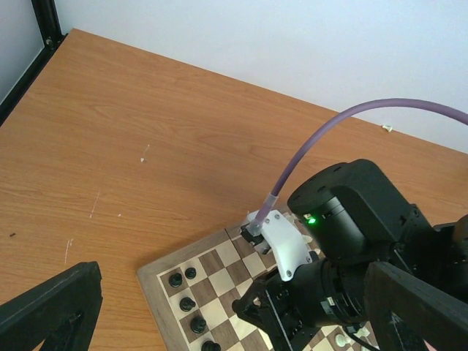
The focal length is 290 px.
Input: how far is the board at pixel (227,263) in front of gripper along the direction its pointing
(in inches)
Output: 10.1 inches
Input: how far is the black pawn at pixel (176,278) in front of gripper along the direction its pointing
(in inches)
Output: 8.4 inches
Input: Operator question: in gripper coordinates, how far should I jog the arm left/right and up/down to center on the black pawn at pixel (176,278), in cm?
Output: Left: 7.4 centimeters / down: 20.9 centimeters
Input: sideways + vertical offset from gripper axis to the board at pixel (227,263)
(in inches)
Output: Left: 0.3 inches / down: 8.7 inches
